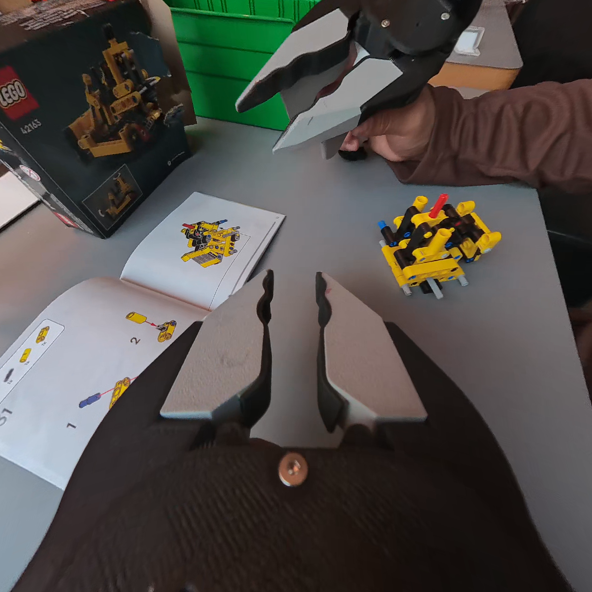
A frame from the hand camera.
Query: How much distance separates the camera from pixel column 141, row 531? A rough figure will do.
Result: The camera is separated from pixel column 141, row 531 by 4 centimeters.
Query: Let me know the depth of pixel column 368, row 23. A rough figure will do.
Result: From where the picture was taken, pixel column 368, row 23 is about 18 centimeters away.
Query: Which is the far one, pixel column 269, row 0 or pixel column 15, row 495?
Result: Comparing pixel column 269, row 0 with pixel column 15, row 495, the object at greater depth is pixel column 269, row 0.
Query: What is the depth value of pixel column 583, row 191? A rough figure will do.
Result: Seen from the camera, pixel column 583, row 191 lies at a depth of 25 centimeters.
